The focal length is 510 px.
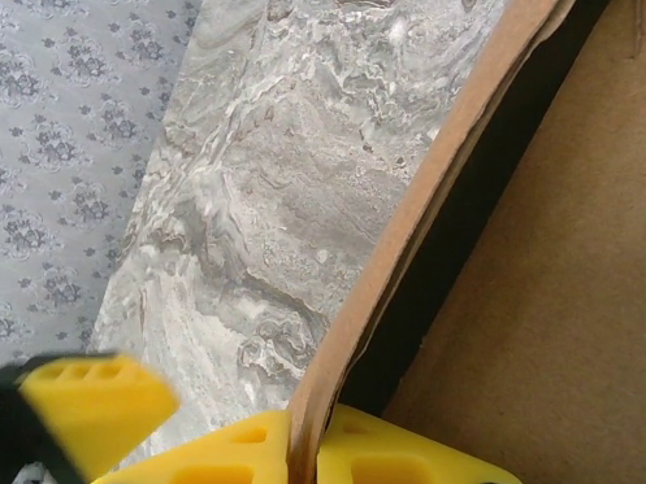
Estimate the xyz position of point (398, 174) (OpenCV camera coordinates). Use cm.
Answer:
(4.8, -4.4, 33.2)

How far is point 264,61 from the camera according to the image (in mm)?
493

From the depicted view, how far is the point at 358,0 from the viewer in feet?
1.36

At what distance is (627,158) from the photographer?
124 millimetres

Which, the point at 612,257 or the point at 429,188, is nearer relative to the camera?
the point at 429,188

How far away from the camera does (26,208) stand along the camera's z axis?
0.60 m

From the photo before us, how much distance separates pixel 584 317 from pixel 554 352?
0.036 ft

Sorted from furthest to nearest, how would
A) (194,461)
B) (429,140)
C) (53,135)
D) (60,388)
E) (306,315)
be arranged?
(53,135), (306,315), (429,140), (60,388), (194,461)

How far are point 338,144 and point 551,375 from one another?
281 millimetres

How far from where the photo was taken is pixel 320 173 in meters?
0.39

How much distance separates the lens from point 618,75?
0.13m

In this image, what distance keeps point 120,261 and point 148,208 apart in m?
0.08

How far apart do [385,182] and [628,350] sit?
23.3 centimetres

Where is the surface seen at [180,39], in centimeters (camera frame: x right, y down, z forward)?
(-20.3, -28.8, 70.6)

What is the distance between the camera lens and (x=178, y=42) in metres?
0.71

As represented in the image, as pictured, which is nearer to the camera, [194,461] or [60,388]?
[194,461]

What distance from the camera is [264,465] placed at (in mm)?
69

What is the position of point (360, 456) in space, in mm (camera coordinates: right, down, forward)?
(5, 30, 72)

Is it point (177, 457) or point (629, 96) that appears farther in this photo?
point (629, 96)

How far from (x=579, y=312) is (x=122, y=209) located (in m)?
0.66

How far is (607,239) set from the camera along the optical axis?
0.12 metres

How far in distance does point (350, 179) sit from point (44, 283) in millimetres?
470

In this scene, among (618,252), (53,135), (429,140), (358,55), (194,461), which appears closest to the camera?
(194,461)
